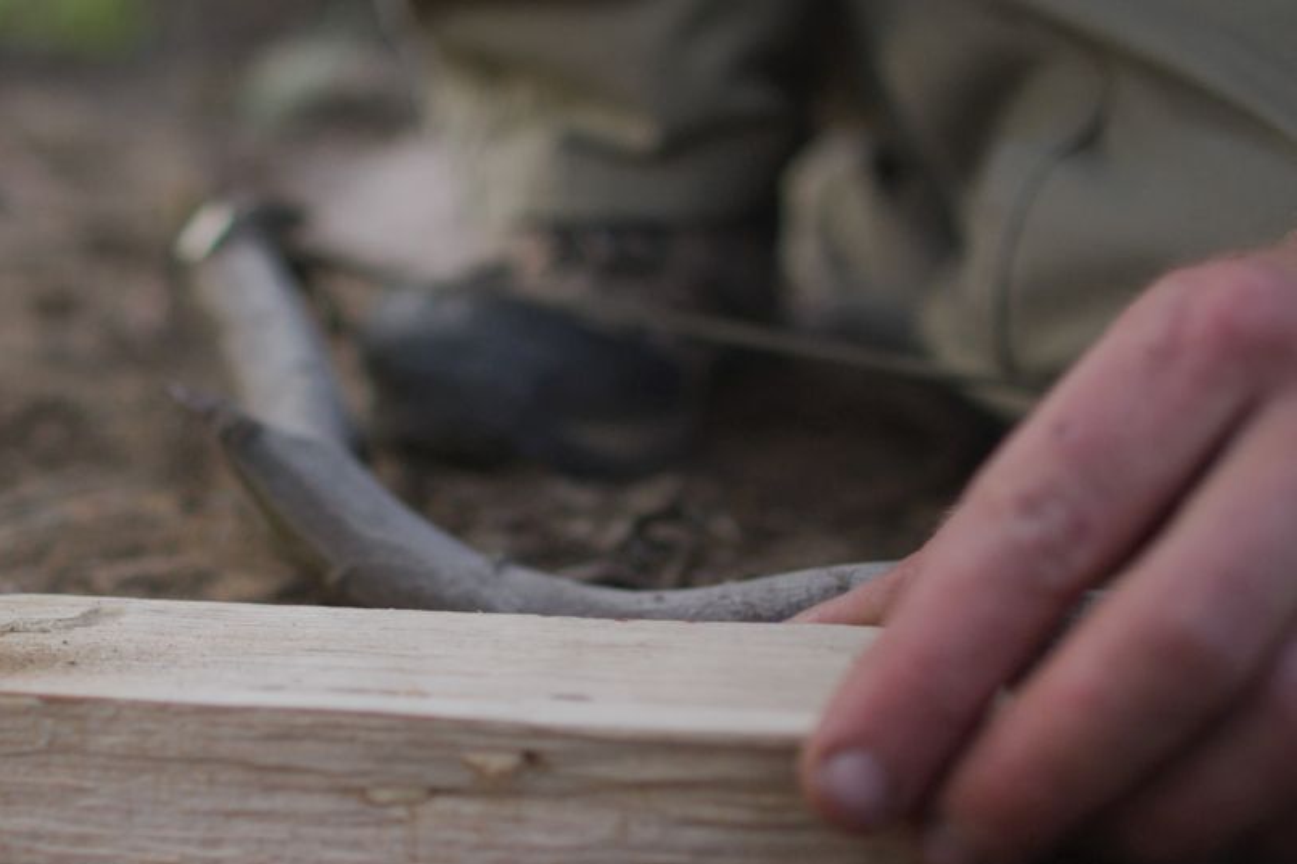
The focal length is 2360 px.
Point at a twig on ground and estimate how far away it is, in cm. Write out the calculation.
Pixel: (354, 502)
Edges: (182, 258), (787, 617)
Size in pixels = sqrt((787 - 182)^2 + (617 - 258)^2) = 703 px
Real size ≈ 14.6 cm
Distance from the camera = focal length * real size / size in pixels = 2360 * 14.6 / 703 = 49.0 cm
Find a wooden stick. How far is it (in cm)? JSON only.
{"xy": [267, 745], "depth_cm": 37.0}
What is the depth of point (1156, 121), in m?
0.546
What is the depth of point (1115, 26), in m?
0.539
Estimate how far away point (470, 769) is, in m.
0.365
